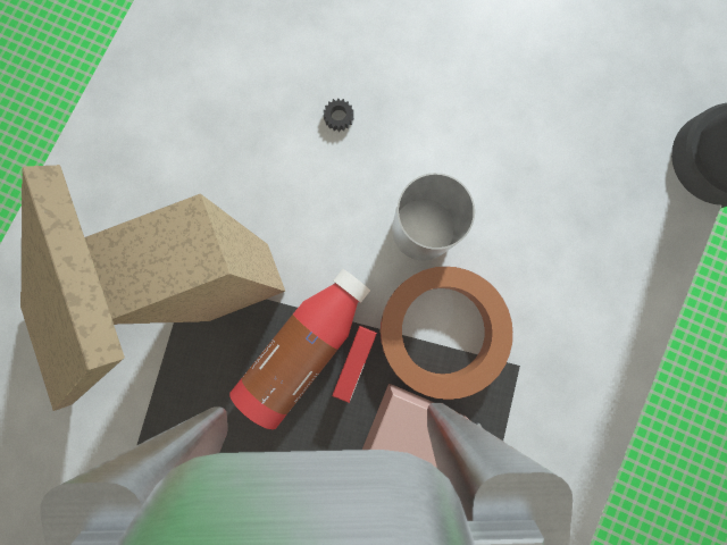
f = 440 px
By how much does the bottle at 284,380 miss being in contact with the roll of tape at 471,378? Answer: 18 millimetres
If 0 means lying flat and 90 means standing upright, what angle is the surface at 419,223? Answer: 0°
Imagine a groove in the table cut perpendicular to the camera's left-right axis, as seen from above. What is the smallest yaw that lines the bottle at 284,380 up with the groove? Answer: 38°
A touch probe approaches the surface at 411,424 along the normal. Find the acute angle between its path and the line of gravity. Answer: 0°
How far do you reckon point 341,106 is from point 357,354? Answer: 226 millimetres
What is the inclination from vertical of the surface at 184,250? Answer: 90°
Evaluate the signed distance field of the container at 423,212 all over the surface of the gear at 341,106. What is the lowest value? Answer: 90 millimetres
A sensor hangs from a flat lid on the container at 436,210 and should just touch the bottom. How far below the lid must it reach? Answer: 67 millimetres
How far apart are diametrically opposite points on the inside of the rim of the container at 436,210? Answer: 56 millimetres
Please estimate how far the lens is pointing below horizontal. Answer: 84°
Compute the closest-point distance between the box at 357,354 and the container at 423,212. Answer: 74 millimetres
